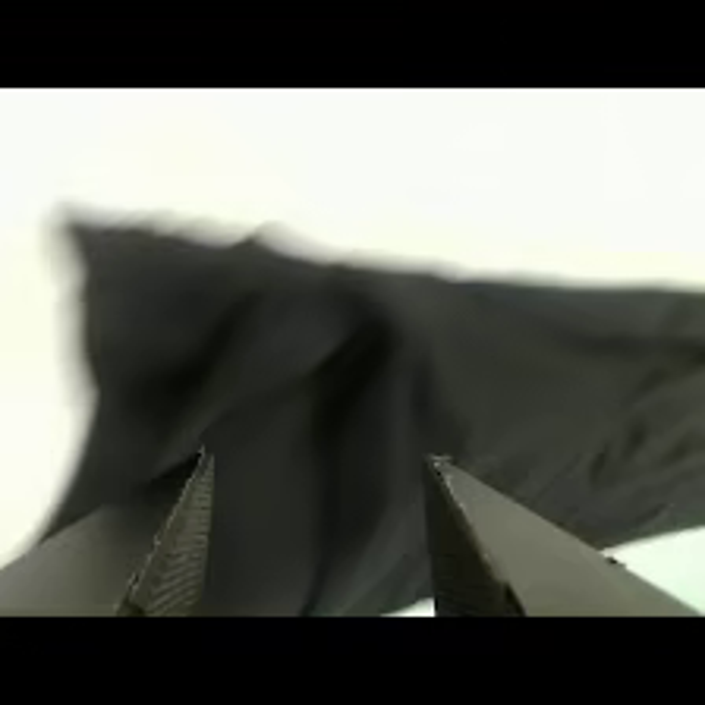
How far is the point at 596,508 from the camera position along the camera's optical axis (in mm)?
421

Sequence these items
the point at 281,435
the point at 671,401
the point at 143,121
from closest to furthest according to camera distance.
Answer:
the point at 143,121 → the point at 281,435 → the point at 671,401

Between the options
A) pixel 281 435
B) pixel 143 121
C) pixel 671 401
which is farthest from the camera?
pixel 671 401

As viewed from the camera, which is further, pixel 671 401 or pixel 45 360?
pixel 671 401

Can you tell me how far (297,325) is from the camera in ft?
0.849

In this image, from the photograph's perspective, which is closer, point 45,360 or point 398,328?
point 45,360

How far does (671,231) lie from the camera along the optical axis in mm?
363

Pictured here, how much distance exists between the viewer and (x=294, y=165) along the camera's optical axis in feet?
0.775

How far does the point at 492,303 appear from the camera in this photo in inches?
12.24

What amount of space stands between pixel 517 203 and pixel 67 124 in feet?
0.575

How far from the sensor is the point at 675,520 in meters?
0.481

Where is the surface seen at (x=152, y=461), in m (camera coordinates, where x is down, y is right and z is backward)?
(0.032, -0.058, -0.248)

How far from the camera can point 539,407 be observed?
0.356 m

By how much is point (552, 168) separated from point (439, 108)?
0.067 m

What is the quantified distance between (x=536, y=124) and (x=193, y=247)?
147 millimetres

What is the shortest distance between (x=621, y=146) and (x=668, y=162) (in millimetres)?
37

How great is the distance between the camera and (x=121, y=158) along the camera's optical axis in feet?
0.671

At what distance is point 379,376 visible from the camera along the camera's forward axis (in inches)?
11.43

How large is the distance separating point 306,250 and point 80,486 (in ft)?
0.345

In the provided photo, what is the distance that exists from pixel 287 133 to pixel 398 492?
6.34 inches

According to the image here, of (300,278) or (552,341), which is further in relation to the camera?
(552,341)

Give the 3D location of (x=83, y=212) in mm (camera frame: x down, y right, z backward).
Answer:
(-41, -66, -204)

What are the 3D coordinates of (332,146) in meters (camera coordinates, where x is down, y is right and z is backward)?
(-0.070, 0.001, -0.242)
